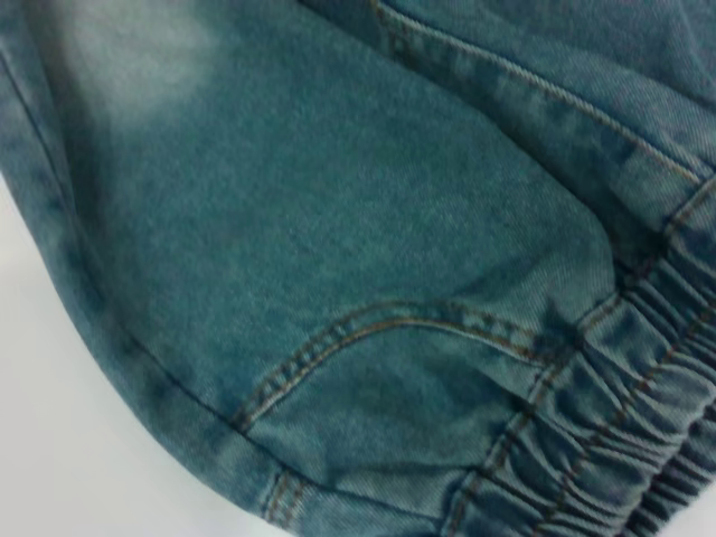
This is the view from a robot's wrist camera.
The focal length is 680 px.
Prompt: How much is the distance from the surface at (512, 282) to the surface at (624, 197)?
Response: 62mm

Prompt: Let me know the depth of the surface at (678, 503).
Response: 292mm

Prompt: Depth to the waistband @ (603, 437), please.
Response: 293mm

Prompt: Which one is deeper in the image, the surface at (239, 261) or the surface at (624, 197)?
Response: the surface at (239, 261)

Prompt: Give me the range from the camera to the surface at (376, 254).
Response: 342mm

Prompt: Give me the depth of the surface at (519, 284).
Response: 316mm

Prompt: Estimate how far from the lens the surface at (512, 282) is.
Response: 317mm

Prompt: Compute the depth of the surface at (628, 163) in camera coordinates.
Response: 302mm

